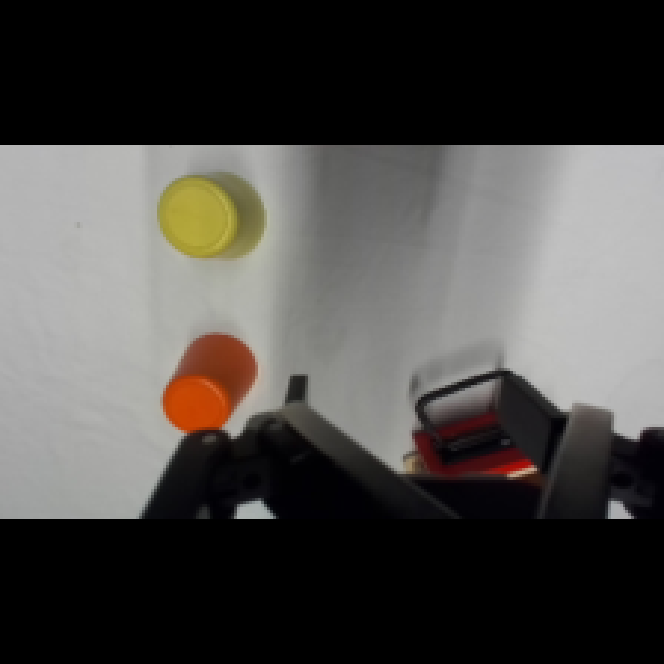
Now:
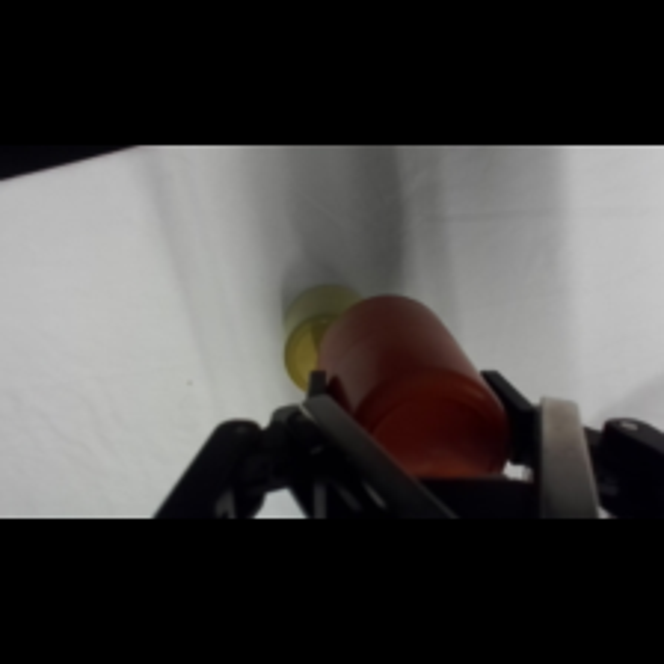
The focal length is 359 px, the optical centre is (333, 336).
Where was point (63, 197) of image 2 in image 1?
out of view
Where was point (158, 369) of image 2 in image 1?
[50, 202]
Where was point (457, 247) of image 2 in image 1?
[353, 179]
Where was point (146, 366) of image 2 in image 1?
[38, 195]
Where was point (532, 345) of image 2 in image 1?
[393, 286]
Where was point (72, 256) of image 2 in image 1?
out of view
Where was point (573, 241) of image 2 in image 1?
[447, 207]
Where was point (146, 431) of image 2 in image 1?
[24, 260]
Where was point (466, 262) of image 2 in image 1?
[357, 195]
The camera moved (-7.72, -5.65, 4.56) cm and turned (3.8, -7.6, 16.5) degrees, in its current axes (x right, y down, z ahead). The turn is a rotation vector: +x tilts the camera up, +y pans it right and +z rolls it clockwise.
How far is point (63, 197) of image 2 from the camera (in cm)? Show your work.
In image 1: out of view, so can't triangulate
Depth by eye ≈ 28.0 cm
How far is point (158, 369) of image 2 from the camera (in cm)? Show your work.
In image 1: (50, 202)
Lens distortion: small
Corrected for the turn = (50, 202) rotated by (-3.8, 7.6, -16.5) degrees = (104, 309)
Shift in y = 309 − 369 = -60 px
Pixels from centre = 309 − 336 = -27 px
Depth = (focal length × move down − pixels from centre × move ahead) / shift = (359 × (-5.65) − (-27) × 4.56) / (-60) = (-2028.35 − (-123.12)) / (-60) = -1905.23 / (-60) = 31.8 cm
